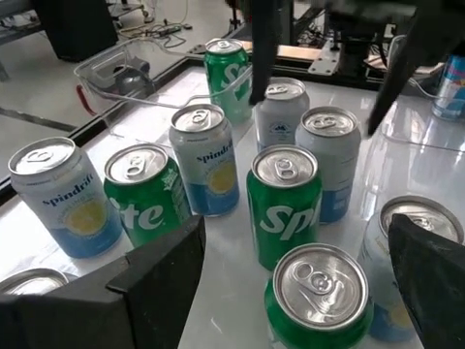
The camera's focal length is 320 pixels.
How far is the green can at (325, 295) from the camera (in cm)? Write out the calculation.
Real size ≈ 6.0 cm
Endpoints: (264, 295), (368, 295)
Size in the image = 368 − 264 = 104 px
Distance from the camera = focal length × real size ÷ size in the image = 320 × 6.0 ÷ 104 = 18.5 cm
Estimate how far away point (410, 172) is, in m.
0.44
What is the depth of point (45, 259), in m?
0.35
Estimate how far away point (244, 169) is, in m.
0.45
